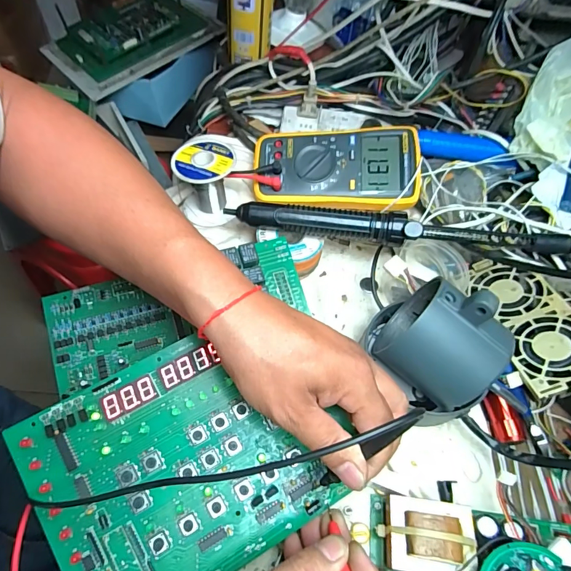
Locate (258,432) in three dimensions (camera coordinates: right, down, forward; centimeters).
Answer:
(-2.1, 11.0, 28.4)

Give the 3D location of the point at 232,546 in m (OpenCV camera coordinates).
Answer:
(-0.037, 0.180, 0.256)

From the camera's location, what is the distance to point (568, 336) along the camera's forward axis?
337 millimetres

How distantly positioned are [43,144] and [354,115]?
411mm

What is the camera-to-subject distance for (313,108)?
53.7 cm

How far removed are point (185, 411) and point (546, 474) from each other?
30.7cm

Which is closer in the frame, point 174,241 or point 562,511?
point 174,241

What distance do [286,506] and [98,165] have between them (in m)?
0.265

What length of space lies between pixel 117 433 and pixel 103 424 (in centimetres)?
1.2

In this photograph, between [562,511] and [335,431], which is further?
[562,511]

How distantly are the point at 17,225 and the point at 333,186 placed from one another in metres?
0.539

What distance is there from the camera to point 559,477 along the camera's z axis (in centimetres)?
33.3

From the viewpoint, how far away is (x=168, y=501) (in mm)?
258

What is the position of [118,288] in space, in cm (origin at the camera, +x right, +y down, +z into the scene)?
(-15.2, 0.4, 35.0)

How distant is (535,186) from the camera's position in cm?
41.8

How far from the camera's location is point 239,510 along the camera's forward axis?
0.264 m

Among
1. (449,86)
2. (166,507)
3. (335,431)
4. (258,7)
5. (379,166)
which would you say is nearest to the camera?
(335,431)

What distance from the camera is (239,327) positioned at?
0.223m

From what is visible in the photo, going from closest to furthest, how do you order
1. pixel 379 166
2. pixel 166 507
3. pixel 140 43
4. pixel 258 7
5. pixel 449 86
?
pixel 166 507 → pixel 379 166 → pixel 449 86 → pixel 258 7 → pixel 140 43

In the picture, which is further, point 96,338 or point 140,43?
point 140,43

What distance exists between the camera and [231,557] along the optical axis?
0.831 feet

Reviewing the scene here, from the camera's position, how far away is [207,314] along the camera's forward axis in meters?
0.228

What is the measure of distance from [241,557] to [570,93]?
1.817ft
